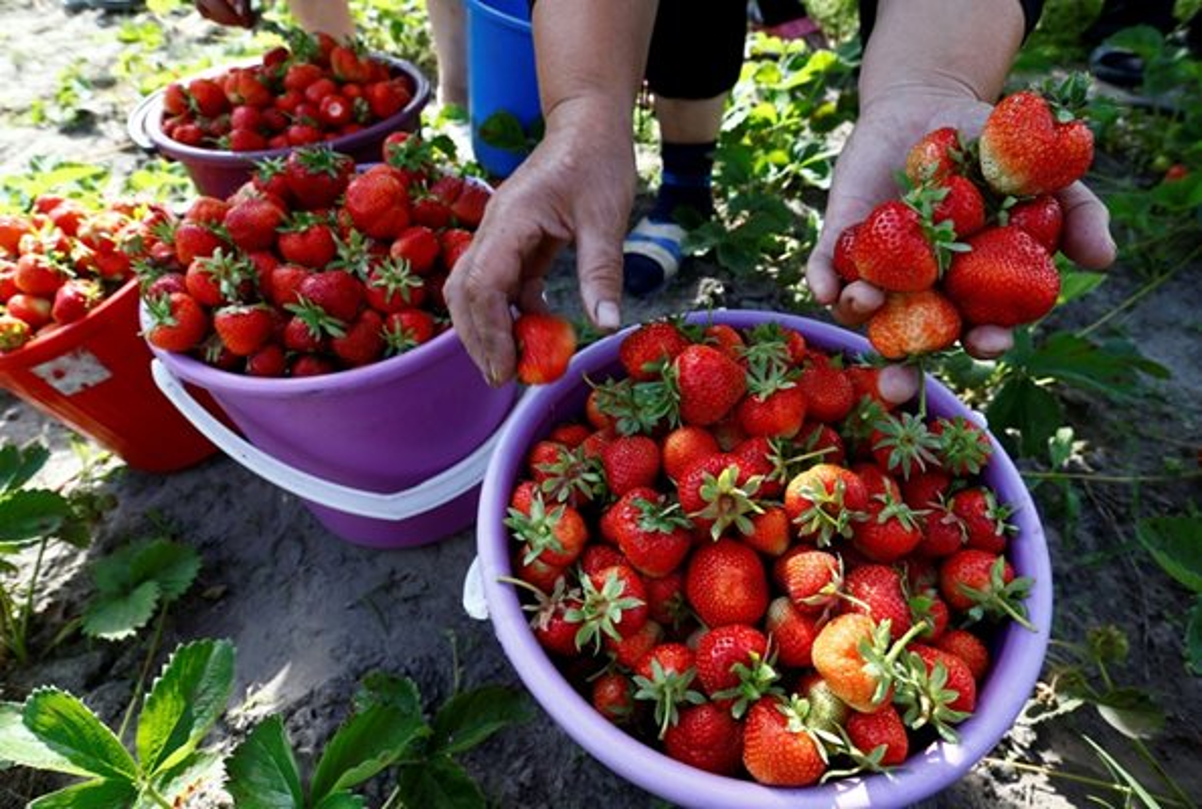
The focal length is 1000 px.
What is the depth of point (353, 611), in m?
0.695
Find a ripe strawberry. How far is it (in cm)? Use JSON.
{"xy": [1033, 146], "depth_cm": 43.9}
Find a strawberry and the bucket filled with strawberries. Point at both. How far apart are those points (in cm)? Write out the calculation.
Strawberry: at (1002, 278), depth ≈ 44.2 cm
Bucket filled with strawberries: at (761, 567), depth ≈ 47.4 cm
Offset in the image plane ≈ 16.7 cm
Depth offset = 47.4 - 44.2 = 3.2 cm
Total distance = sqrt(offset in the image plane^2 + depth offset^2) = sqrt(16.7^2 + 3.2^2) = 17.0 cm
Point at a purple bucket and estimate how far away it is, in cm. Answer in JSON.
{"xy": [725, 789], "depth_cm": 41.6}
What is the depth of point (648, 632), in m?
0.471
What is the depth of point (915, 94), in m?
0.565
